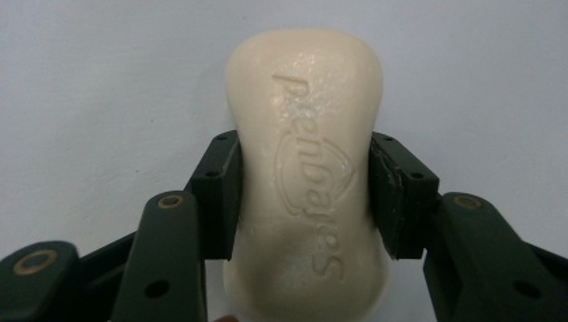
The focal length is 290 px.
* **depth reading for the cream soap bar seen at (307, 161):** 3 inches
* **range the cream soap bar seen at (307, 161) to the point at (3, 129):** 5 inches
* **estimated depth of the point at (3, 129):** 4 inches
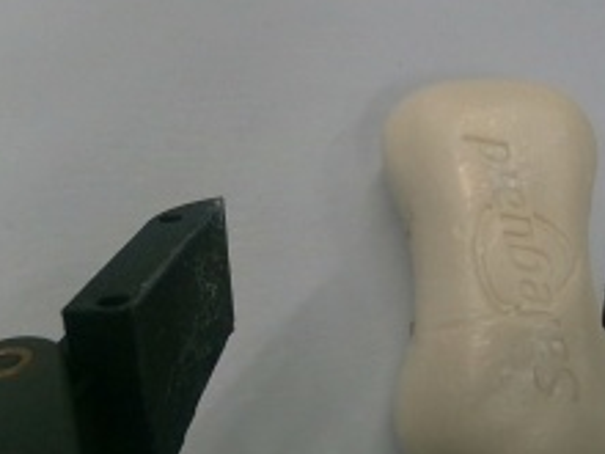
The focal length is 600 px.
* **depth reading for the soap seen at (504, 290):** 5 inches
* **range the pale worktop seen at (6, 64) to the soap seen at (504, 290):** 6 inches
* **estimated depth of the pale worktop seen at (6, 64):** 7 inches
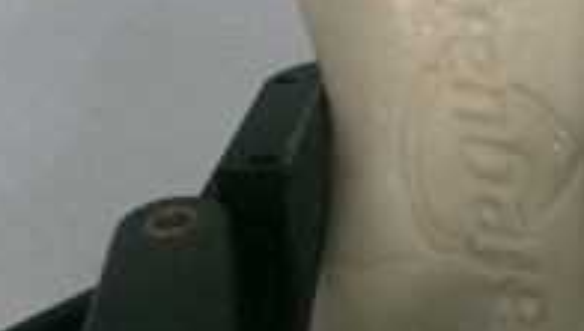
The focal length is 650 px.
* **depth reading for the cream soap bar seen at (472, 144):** 3 inches
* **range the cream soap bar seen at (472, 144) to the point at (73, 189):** 4 inches
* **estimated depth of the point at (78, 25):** 7 inches
